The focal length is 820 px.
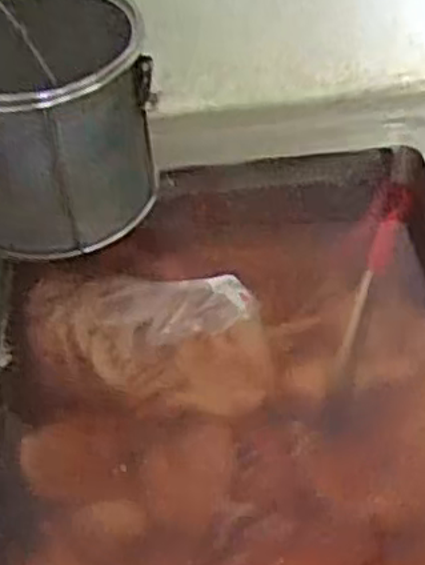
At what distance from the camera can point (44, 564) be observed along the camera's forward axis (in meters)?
0.595

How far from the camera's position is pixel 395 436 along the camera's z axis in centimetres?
66.1

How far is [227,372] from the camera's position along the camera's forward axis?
2.342 feet

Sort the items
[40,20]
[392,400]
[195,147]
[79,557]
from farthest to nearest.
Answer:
1. [195,147]
2. [40,20]
3. [392,400]
4. [79,557]

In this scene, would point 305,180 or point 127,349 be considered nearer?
point 127,349

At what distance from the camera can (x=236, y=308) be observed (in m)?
0.717

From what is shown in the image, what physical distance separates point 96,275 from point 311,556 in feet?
1.170

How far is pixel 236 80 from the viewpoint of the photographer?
888 millimetres

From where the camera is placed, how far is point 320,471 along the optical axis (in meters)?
0.625

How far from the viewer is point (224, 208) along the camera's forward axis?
851mm

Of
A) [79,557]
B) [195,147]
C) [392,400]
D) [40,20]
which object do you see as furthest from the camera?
[195,147]

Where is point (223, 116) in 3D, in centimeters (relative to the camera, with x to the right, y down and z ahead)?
(1.1, -17.5, 89.4)

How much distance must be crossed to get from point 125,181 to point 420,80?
0.358 meters

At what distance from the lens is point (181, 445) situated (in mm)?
667

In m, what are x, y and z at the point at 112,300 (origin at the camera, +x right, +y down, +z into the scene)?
(-0.093, 0.017, 0.765)

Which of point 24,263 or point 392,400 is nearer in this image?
point 392,400

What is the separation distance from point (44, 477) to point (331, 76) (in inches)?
20.17

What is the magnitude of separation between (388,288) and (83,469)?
335 millimetres

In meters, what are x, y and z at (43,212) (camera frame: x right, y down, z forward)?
(-0.145, -0.060, 0.710)

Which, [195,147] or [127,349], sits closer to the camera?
[127,349]

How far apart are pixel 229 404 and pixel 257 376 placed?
38 millimetres

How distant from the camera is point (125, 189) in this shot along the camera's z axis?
0.744m

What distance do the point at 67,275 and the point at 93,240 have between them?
73 mm
